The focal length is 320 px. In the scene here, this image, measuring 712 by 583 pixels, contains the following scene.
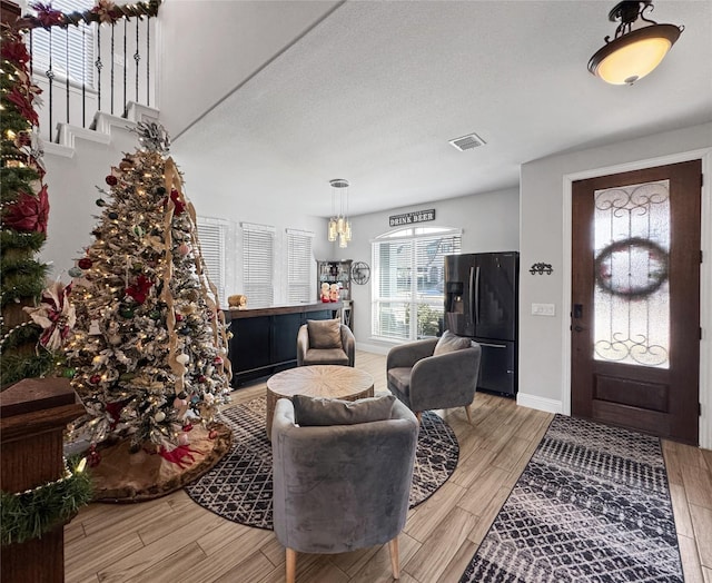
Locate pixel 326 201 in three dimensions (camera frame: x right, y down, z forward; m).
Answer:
(-0.50, -1.52, 5.40)

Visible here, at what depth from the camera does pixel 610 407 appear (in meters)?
3.10

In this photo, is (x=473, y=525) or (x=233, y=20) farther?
(x=233, y=20)

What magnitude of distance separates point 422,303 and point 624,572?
4288 millimetres

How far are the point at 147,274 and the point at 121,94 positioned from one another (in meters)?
3.81

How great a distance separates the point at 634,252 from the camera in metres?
2.98

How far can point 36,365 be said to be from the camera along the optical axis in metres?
0.89

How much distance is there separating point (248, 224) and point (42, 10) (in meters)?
3.22

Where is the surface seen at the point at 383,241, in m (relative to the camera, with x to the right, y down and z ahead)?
(0.53, -0.96, 6.16)

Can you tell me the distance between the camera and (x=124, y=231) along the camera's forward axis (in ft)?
7.14

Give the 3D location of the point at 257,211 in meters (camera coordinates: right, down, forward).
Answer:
(-1.72, -1.39, 5.55)

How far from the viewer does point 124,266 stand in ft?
7.04

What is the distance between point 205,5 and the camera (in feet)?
8.73

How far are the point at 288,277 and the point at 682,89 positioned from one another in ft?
17.5

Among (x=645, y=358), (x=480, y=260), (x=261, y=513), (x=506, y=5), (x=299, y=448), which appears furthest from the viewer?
(x=480, y=260)

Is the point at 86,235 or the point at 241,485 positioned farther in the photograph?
the point at 86,235

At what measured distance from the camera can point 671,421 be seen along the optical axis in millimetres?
2824

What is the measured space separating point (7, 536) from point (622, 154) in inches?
173

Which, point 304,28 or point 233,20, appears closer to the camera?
point 304,28

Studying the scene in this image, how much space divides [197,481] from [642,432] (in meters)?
3.82

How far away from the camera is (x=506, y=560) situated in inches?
63.2

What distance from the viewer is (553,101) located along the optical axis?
2.38 meters

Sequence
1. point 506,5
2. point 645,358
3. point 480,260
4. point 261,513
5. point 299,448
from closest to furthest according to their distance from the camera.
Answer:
point 299,448
point 506,5
point 261,513
point 645,358
point 480,260
